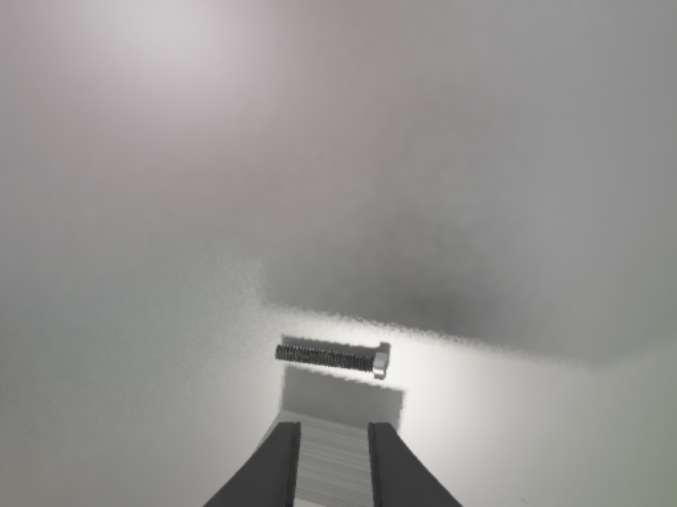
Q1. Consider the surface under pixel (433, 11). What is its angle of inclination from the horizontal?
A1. 0°

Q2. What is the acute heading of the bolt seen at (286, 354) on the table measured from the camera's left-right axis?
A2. 3°

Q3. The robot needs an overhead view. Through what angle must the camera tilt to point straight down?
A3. 16°

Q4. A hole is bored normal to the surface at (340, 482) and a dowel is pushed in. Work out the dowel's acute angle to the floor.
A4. 0°

